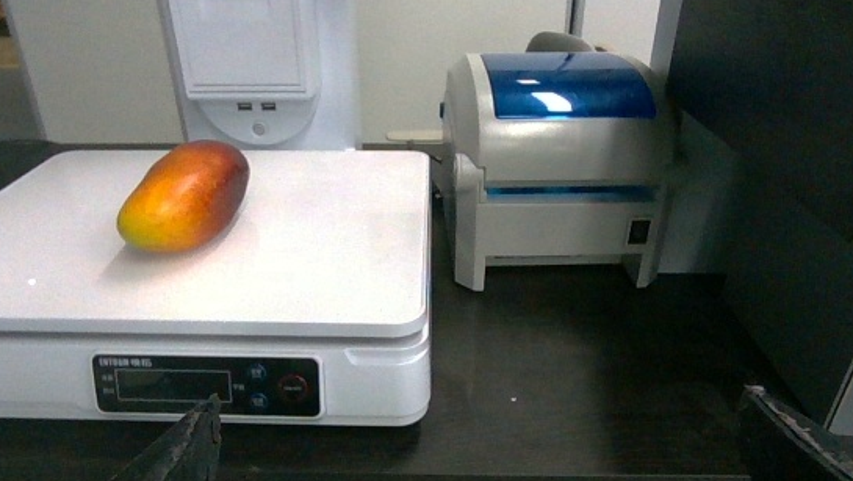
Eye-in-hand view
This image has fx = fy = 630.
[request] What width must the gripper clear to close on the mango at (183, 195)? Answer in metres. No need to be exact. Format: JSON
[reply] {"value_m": 0.06}
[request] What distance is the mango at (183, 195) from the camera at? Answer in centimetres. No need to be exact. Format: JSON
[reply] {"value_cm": 39}
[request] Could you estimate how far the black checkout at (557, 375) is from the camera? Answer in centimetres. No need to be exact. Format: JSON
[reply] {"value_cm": 45}
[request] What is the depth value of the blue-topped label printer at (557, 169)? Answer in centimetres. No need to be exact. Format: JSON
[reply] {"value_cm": 49}
